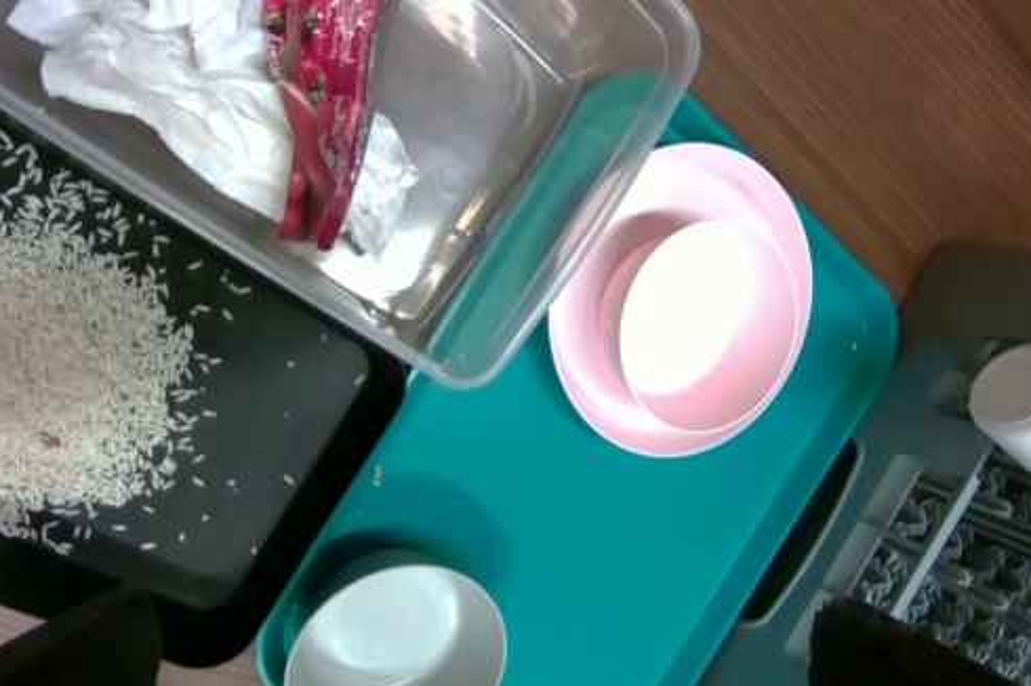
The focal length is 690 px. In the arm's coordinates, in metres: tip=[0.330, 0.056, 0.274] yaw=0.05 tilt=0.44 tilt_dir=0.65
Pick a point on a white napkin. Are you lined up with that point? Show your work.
White napkin: at (156, 62)
Going straight down, the gripper lands at: (288, 337)
Gap right in the image ≈ -0.049 m
Gap up in the image ≈ 0.121 m
Image right, in the arm's axes = (cos(yaw), sin(yaw)) = (cos(0.05), sin(0.05)) = (0.999, 0.050)
Image up, in the arm's axes = (-sin(yaw), cos(yaw)) = (-0.050, 0.999)
Move = gap right · image right + gap up · image up = -0.049 · (0.999, 0.050) + 0.121 · (-0.050, 0.999) = (-0.055, 0.118) m
Goal = tip + move = (0.330, 0.056) + (-0.055, 0.118) = (0.275, 0.174) m
Length of the move = √((-0.055)² + 0.118²) = 0.130 m
Lined up (within 0.02 m)? 0.130 ≥ 0.02, so no
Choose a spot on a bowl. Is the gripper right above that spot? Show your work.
Bowl: at (708, 348)
Going straight down, the gripper lands at: (288, 337)
Gap right in the image ≈ 0.257 m
Gap up in the image ≈ -0.018 m
Image right, in the arm's axes = (cos(yaw), sin(yaw)) = (cos(0.05), sin(0.05)) = (0.999, 0.050)
Image up, in the arm's axes = (-sin(yaw), cos(yaw)) = (-0.050, 0.999)
Move = gap right · image right + gap up · image up = 0.257 · (0.999, 0.050) + (-0.018) · (-0.050, 0.999) = (0.258, -0.005) m
Goal = tip + move = (0.330, 0.056) + (0.258, -0.005) = (0.588, 0.051) m
Length of the move = √(0.258² + (-0.005)²) = 0.258 m
Lined up (within 0.02 m)? 0.258 ≥ 0.02, so no
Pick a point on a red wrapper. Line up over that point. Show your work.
Red wrapper: at (320, 30)
Going straight down, the gripper lands at: (288, 337)
Gap right in the image ≈ 0.016 m
Gap up in the image ≈ 0.135 m
Image right, in the arm's axes = (cos(yaw), sin(yaw)) = (cos(0.05), sin(0.05)) = (0.999, 0.050)
Image up, in the arm's axes = (-sin(yaw), cos(yaw)) = (-0.050, 0.999)
Move = gap right · image right + gap up · image up = 0.016 · (0.999, 0.050) + 0.135 · (-0.050, 0.999) = (0.009, 0.136) m
Goal = tip + move = (0.330, 0.056) + (0.009, 0.136) = (0.339, 0.192) m
Length of the move = √(0.009² + 0.136²) = 0.136 m
Lined up before the move (within 0.02 m)? 0.136 ≥ 0.02, so no
